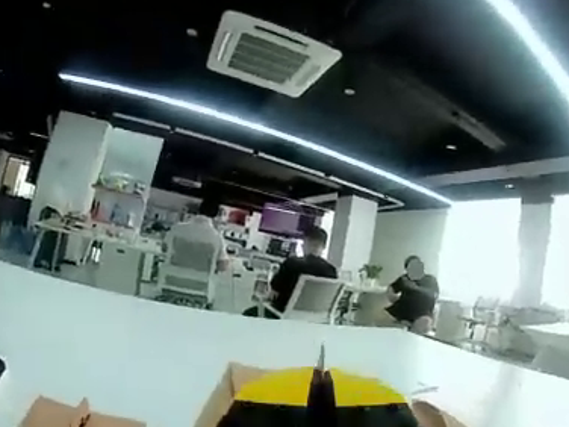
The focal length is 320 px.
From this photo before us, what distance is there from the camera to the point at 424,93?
273.6cm

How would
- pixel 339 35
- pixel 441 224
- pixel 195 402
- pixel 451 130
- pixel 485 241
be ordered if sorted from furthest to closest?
pixel 441 224
pixel 485 241
pixel 451 130
pixel 339 35
pixel 195 402

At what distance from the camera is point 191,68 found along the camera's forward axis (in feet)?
9.778

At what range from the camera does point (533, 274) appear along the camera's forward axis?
11.208 ft

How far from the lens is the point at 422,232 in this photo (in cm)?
542.8

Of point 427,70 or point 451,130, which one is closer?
point 427,70

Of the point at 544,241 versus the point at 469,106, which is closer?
the point at 469,106

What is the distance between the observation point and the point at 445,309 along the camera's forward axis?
4026 mm

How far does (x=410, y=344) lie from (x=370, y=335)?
0.151 m

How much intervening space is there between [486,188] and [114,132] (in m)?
5.544

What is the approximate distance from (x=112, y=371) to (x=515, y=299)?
4.858 m

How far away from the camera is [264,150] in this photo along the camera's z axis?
4.985m

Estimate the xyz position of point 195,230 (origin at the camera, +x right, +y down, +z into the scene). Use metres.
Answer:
(-0.766, 0.147, 2.671)

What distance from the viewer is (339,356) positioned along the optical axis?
746 mm

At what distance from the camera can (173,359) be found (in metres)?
0.520

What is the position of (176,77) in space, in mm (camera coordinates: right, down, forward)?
(-1226, -1501, 3171)

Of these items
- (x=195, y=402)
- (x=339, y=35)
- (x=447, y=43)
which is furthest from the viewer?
(x=339, y=35)

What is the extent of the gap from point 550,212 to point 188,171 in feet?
19.034

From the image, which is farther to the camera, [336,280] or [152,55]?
[152,55]

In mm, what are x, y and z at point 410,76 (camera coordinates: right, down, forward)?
(1127, -1263, 2543)

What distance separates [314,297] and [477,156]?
317.8 cm

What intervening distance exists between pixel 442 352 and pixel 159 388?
896 millimetres

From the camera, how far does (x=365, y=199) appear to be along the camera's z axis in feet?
19.264
